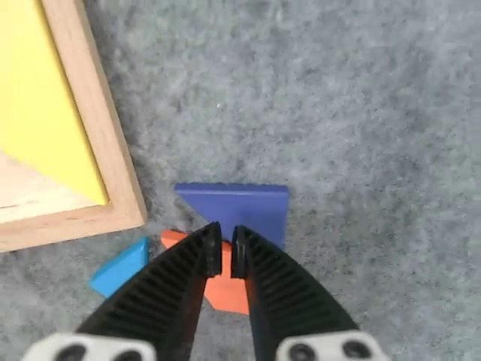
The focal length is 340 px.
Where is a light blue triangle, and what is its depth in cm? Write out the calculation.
Position in the image: (119, 265)
Edge pixels: (95, 289), (149, 243)
Span in pixels = √((149 - 95)² + (289 - 243)²) = 71 px
Actual span ≈ 3.3 cm
Depth = focal length × actual span / span in pixels = 340 × 3.3 / 71 = 15.8 cm
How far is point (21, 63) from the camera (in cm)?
11.1
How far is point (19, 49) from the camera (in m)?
0.109
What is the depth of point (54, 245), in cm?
15.0
